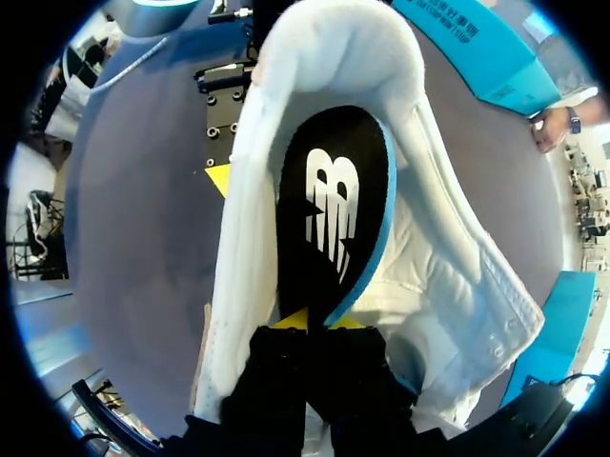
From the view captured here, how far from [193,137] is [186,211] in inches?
2.56

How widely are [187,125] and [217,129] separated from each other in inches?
3.87

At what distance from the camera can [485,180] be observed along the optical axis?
0.165 m

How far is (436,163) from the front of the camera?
0.065 meters

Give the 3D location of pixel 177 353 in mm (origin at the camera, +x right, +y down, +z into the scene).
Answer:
(-126, 107, 122)

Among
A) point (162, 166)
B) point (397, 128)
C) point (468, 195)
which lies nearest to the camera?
point (397, 128)

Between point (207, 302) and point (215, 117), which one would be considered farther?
point (207, 302)

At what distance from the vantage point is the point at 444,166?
64 mm

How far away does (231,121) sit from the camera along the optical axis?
0.080 m

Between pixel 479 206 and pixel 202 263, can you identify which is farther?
pixel 479 206

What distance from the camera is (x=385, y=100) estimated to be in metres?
0.061

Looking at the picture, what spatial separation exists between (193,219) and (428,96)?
10.33 inches

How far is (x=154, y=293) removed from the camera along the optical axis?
0.123 metres

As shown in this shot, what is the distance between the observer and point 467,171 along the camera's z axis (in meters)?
0.161

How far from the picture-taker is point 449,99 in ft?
0.542

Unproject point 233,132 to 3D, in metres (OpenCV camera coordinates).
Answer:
(-0.041, -0.048, 0.081)
